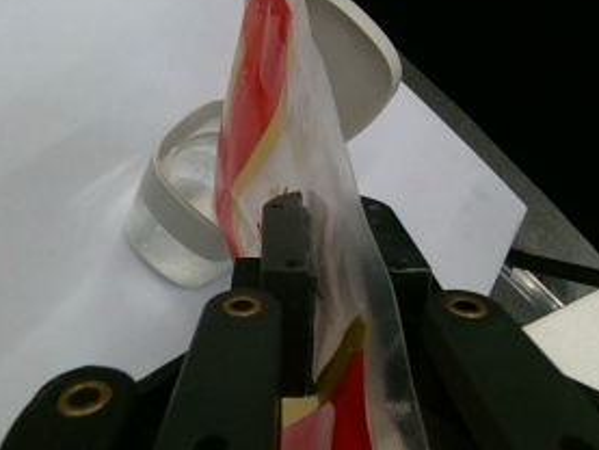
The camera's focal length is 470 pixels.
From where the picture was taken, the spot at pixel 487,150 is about 60 inches away.
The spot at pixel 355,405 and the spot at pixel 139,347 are 9 inches apart.
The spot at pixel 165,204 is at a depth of 9 inches.
